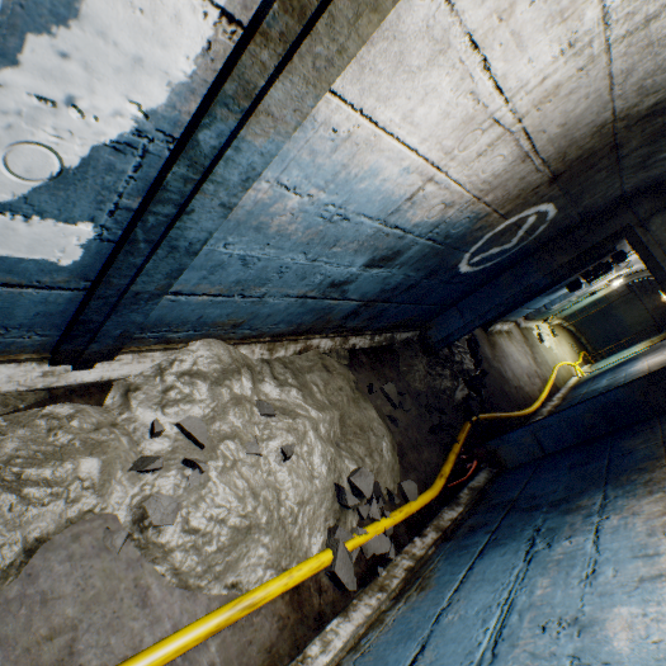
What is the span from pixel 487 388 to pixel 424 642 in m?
4.32

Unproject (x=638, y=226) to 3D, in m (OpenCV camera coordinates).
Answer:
(2.51, -0.86, 3.36)

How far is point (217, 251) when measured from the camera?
158 centimetres

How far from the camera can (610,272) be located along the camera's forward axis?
6.34 m

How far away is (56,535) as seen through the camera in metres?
1.49

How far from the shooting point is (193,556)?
1.72 m

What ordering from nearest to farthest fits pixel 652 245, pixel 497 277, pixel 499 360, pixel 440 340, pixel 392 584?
pixel 392 584 → pixel 652 245 → pixel 497 277 → pixel 440 340 → pixel 499 360

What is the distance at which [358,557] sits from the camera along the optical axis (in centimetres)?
240

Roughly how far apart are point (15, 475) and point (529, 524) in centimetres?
250

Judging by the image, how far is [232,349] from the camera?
2.42 m

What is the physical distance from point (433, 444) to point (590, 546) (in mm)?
2023

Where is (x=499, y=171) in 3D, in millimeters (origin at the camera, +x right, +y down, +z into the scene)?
(821, -786, 2042)

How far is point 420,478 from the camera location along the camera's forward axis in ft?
10.8

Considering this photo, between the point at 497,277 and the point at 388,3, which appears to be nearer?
the point at 388,3

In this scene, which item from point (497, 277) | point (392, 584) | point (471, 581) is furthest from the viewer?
point (497, 277)

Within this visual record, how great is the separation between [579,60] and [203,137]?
4.58 feet

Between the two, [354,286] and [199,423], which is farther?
[354,286]

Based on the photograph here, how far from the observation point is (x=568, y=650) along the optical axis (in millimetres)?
1165

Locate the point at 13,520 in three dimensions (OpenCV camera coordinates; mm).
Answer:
(-1077, 637, 1346)

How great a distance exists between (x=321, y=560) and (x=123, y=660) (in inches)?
39.7

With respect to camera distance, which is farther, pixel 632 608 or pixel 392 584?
pixel 392 584

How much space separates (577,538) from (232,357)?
6.54 feet

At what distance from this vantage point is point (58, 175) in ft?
3.34
